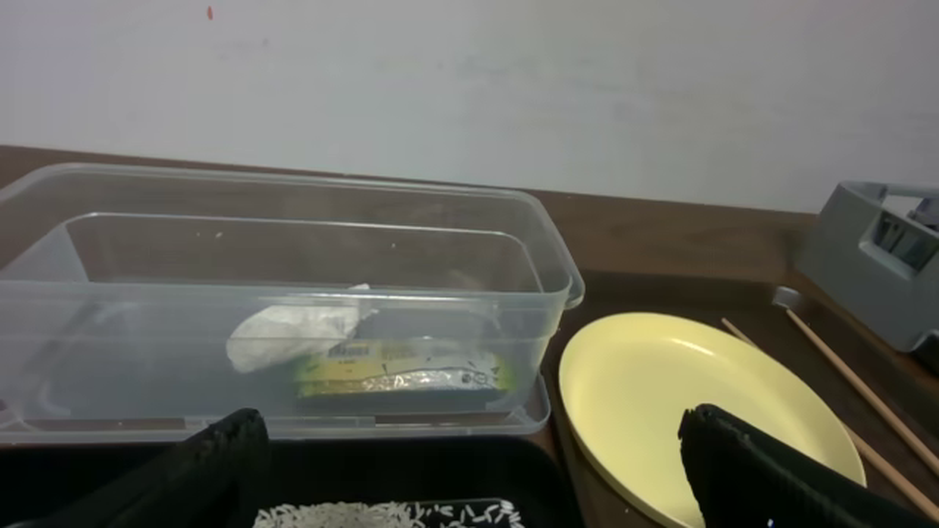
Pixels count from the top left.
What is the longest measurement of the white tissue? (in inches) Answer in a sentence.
The actual length of the white tissue is close to 2.9 in.

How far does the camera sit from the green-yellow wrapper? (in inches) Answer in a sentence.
The depth at the green-yellow wrapper is 10.9 in.

